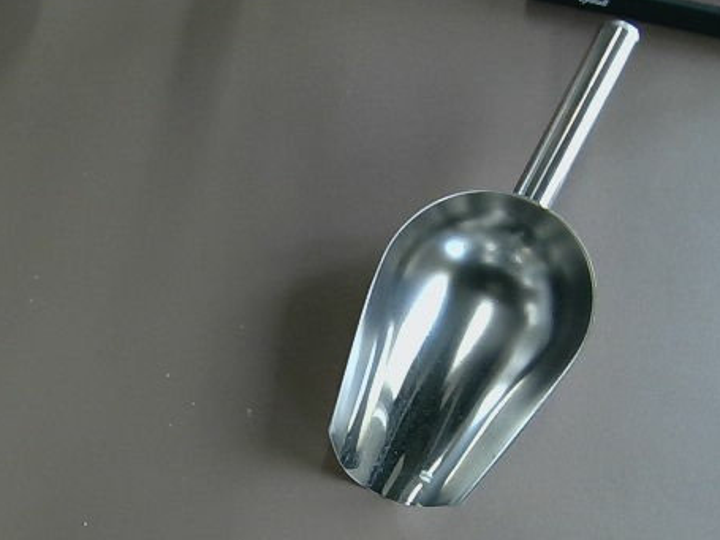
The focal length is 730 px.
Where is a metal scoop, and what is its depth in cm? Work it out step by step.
Position in the image: (477, 312)
Opposite edges: (416, 215), (593, 303)
Span in the image = sqrt((593 - 416)**2 + (303 - 215)**2) = 198 px
True span ~ 8.6 cm
Distance = focal length * true span / span in the image = 730 * 8.6 / 198 = 31.7 cm
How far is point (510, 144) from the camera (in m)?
0.377
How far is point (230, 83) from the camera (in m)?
0.381
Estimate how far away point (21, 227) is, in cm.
36.6
